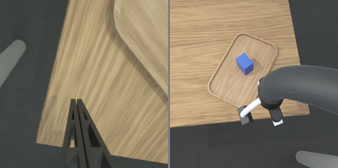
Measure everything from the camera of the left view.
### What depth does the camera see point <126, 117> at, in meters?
0.24 meters.

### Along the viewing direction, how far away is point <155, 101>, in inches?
9 inches.

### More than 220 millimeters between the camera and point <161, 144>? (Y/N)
Y.

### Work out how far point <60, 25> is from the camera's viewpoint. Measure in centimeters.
93 centimeters.

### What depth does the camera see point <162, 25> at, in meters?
0.17 meters.

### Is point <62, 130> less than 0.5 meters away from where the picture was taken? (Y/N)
Y.

